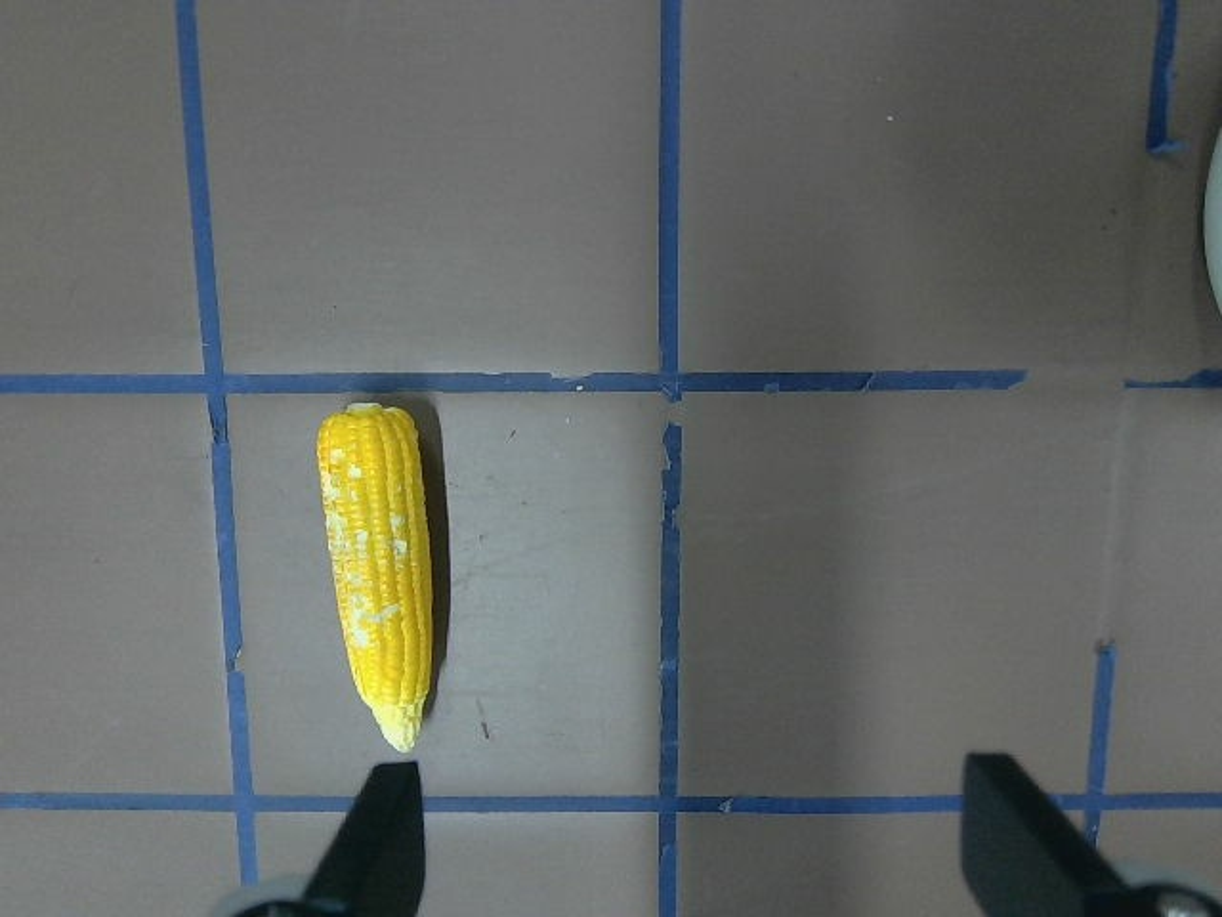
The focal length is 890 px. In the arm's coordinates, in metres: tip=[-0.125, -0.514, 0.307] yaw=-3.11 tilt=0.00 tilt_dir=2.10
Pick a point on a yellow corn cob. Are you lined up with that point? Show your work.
Yellow corn cob: at (367, 444)
Spot straight below the gripper: (643, 500)
Offset right in the image ≈ -0.138 m
Offset up in the image ≈ 0.037 m
Image right, in the arm's axes = (cos(yaw), sin(yaw)) = (cos(-3.11), sin(-3.11)) = (-1.000, -0.032)
Image up, in the arm's axes = (-sin(yaw), cos(yaw)) = (0.032, -1.000)
Move = offset right × image right + offset up × image up = -0.138 × (-1.000, -0.032) + 0.037 × (0.032, -1.000) = (0.139, -0.033) m
Target = tip + move = (-0.125, -0.514) + (0.139, -0.033) = (0.014, -0.547) m
Length of the move = √(0.139² + (-0.033)²) = 0.143 m
Lined up (within 0.02 m)? 0.143 ≥ 0.02, so no
